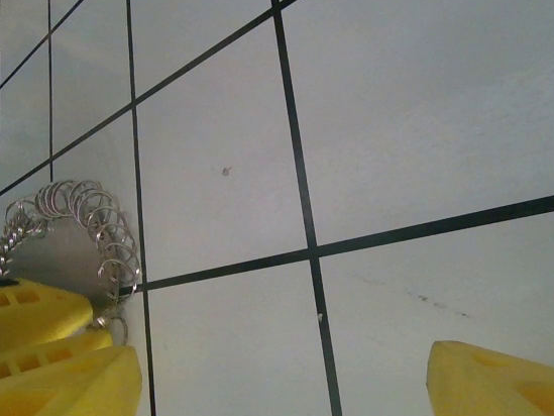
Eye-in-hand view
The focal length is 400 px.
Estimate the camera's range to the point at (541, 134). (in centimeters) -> 10.3 centimeters
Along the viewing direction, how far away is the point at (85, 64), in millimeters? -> 259 millimeters
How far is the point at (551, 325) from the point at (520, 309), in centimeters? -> 0.7 centimeters
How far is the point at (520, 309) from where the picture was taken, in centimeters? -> 10.1 centimeters
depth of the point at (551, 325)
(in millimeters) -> 97 millimeters
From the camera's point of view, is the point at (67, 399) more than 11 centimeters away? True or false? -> False
